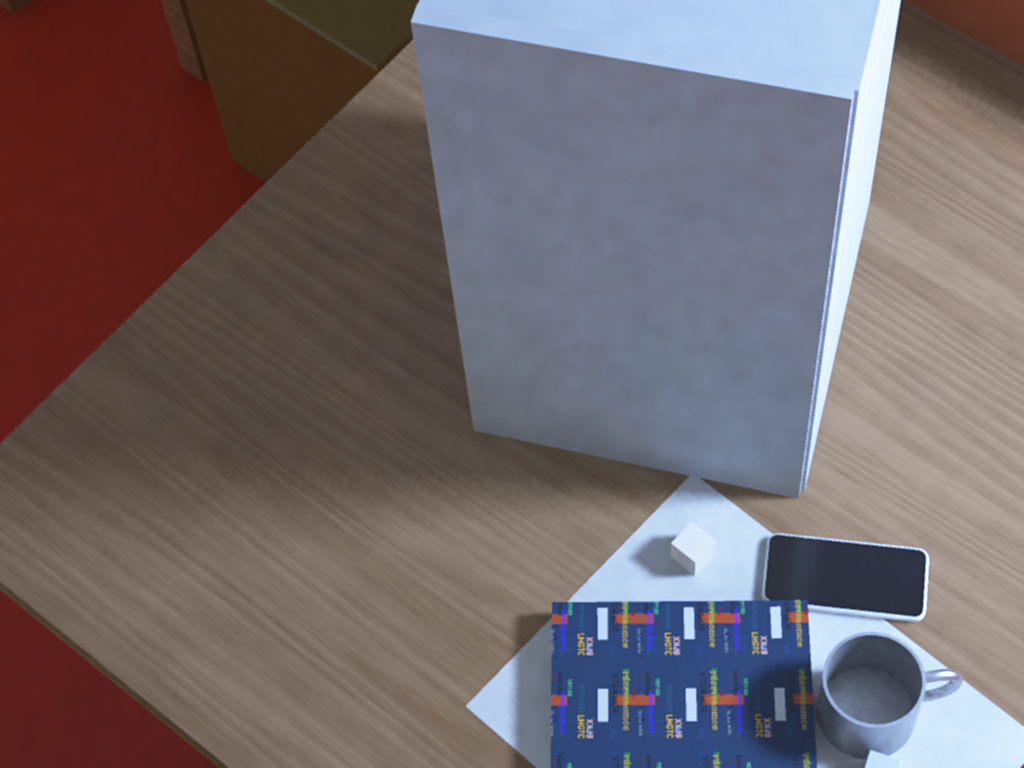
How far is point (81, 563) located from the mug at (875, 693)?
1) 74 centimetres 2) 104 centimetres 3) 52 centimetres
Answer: 1
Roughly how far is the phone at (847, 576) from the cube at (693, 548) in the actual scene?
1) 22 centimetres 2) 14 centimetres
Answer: 2
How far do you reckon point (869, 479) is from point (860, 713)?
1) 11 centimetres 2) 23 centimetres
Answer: 2
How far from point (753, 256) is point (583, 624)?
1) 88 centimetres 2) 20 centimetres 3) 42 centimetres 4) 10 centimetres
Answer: 3
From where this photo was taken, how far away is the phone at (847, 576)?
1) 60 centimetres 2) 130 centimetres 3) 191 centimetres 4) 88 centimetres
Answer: 3
